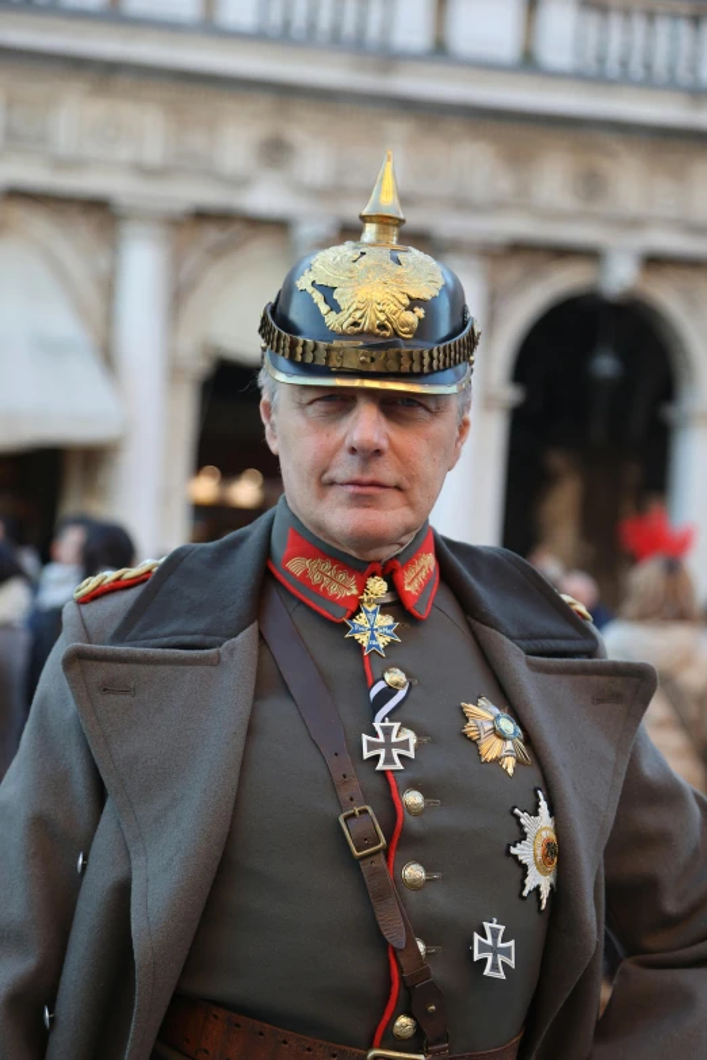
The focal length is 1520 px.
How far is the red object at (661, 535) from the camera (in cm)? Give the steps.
Edges: (619, 532), (694, 532)
Physical size ≈ 26.7 cm
Size in pixels = 694 - 619 = 75 px
Depth = focal length × physical size / size in pixels = 1520 × 26.7 / 75 = 541.1 cm
